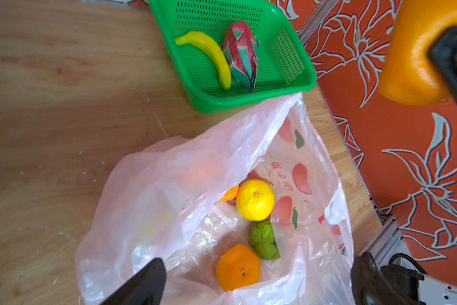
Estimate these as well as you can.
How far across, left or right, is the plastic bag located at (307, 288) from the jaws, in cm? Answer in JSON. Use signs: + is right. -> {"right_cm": 7.5}
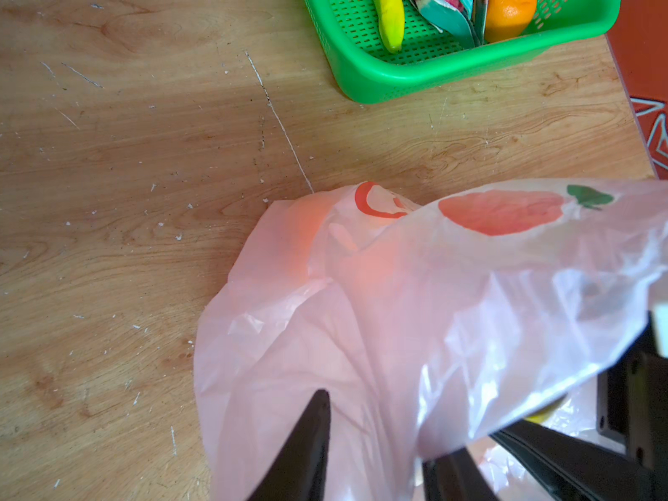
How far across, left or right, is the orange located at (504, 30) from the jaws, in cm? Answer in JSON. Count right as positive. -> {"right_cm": 16.9}
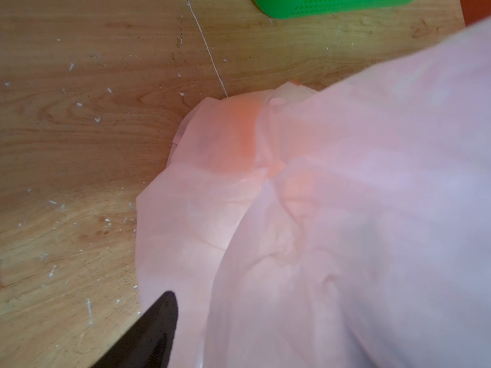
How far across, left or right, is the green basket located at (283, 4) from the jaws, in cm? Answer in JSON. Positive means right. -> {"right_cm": 3.2}
